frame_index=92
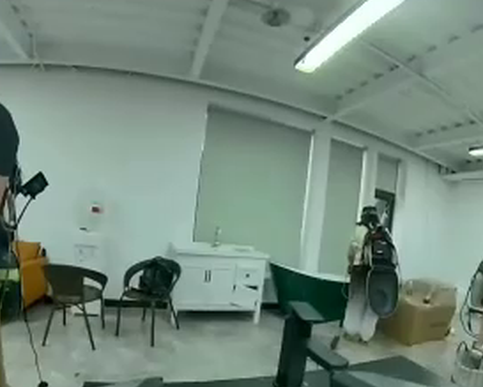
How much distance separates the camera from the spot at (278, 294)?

approx. 3.01 metres

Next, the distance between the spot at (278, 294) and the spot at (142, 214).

approx. 1.85 metres

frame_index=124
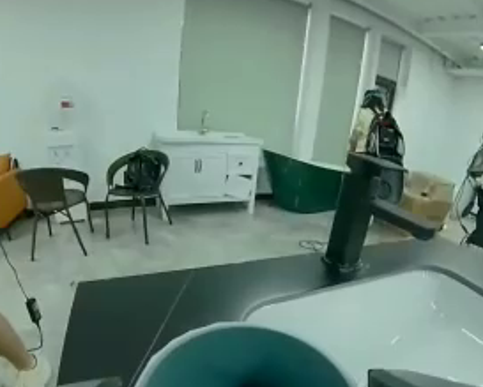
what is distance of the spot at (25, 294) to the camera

approx. 1.30 metres

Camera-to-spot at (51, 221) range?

approx. 2.32 metres

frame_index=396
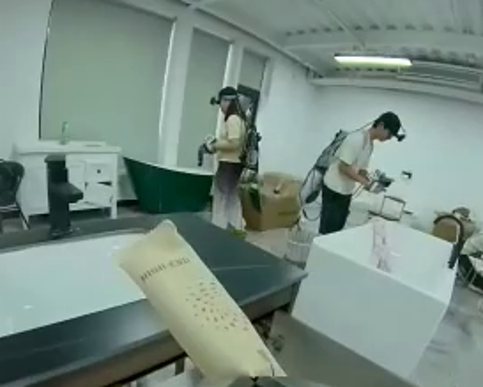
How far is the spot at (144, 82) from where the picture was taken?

approx. 3.40 metres

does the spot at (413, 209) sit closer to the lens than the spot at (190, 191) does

no

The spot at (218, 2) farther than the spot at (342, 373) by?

approx. 2.93 metres

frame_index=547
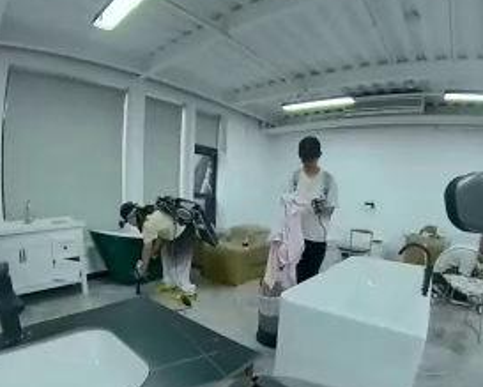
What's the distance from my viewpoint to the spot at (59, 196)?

approx. 2.93 metres

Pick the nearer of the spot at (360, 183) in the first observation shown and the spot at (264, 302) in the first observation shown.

the spot at (264, 302) in the first observation shown

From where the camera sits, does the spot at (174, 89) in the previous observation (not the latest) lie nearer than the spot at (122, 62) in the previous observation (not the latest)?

no

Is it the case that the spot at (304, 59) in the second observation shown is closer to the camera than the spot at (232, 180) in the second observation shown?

no

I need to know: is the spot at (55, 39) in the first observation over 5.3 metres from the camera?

no

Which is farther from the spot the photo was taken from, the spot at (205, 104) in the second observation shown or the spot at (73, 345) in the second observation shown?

the spot at (205, 104) in the second observation shown

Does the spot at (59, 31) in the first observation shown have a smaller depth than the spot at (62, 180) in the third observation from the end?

no

